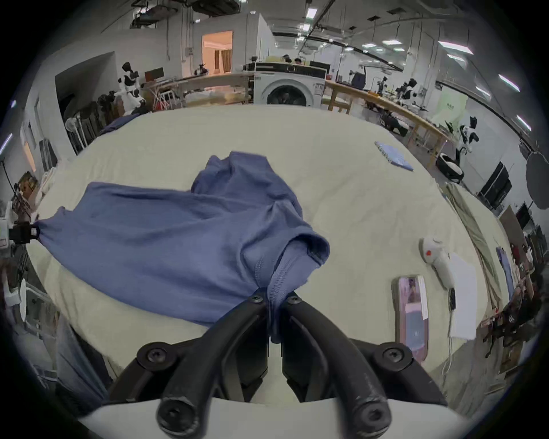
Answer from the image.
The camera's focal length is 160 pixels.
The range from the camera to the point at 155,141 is 46 centimeters.
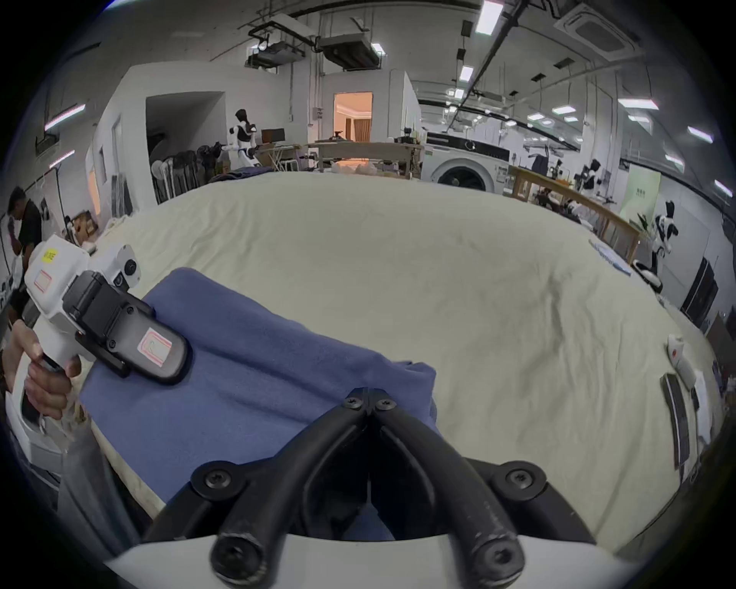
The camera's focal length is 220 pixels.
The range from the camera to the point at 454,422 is 13 centimeters.
